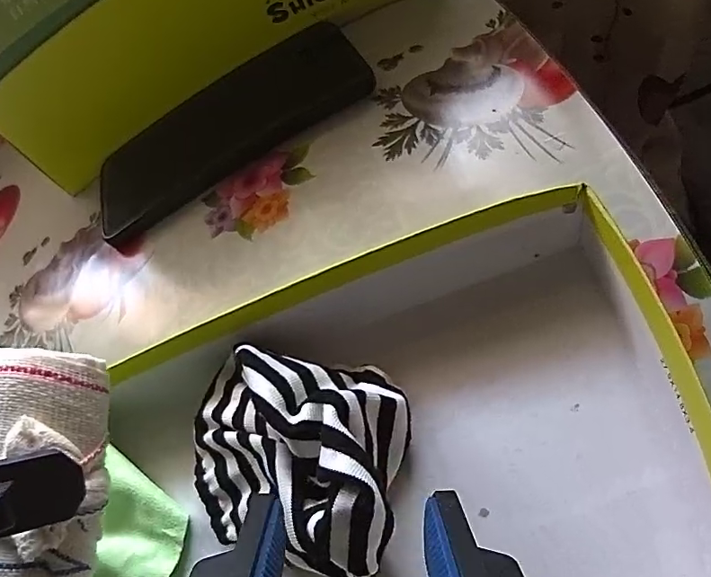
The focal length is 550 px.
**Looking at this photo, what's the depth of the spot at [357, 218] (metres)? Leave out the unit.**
0.229

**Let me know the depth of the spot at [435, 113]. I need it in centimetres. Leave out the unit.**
24.3

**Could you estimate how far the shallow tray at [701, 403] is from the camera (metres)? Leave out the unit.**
0.120

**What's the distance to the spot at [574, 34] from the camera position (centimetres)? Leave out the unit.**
31.9

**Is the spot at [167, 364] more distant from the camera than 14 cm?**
Yes.

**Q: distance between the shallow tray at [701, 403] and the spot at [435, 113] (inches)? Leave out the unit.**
6.8

